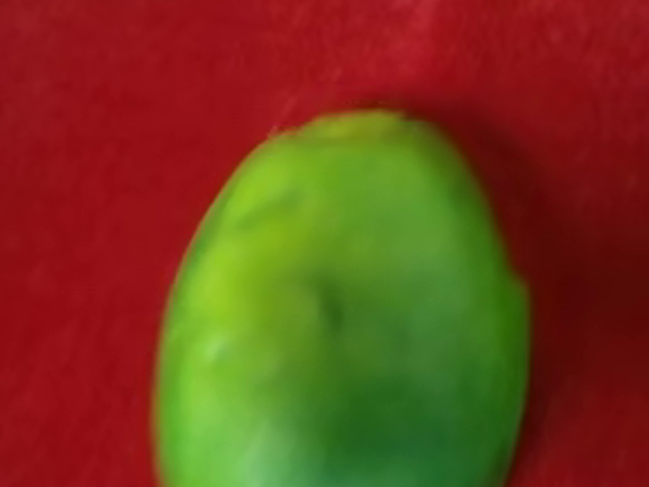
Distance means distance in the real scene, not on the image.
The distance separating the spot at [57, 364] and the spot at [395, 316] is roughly ninety-two millimetres.
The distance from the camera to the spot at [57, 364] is two hundred seventy-nine millimetres.
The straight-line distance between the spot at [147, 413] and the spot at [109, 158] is fifty-four millimetres.
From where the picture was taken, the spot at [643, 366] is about two hundred sixty-one millimetres away.
